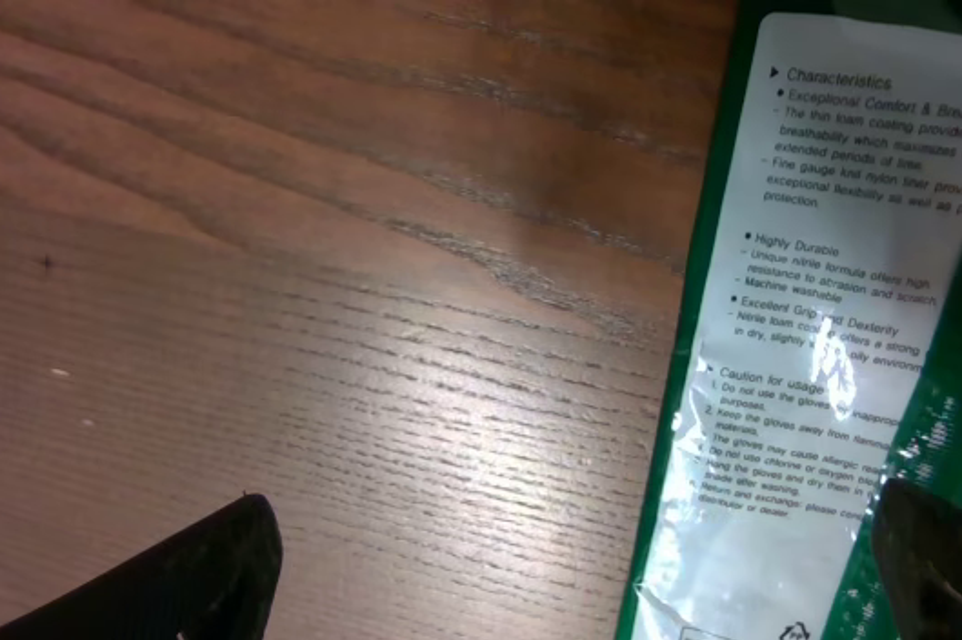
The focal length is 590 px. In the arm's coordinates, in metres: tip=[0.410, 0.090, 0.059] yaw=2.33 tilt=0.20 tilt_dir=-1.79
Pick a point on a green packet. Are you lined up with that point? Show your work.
Green packet: pixel (919, 270)
Where the gripper would land: (592, 387)
Gap right in the image ≈ 0.072 m
Gap up in the image ≈ 0.037 m
Image right, in the arm's axes = (cos(yaw), sin(yaw)) = (cos(2.33), sin(2.33)) = (-0.688, 0.725)
Image up, in the arm's axes = (-sin(yaw), cos(yaw)) = (-0.725, -0.688)
Move = gap right · image right + gap up · image up = 0.072 · (-0.688, 0.725) + 0.037 · (-0.725, -0.688) = (-0.076, 0.027) m
Target = tip + move = (0.410, 0.090) + (-0.076, 0.027) = (0.334, 0.117) m
Distance to move = √((-0.076)² + 0.027²) = 0.081 m
Lined up (within 0.02 m)? 0.081 ≥ 0.02, so no
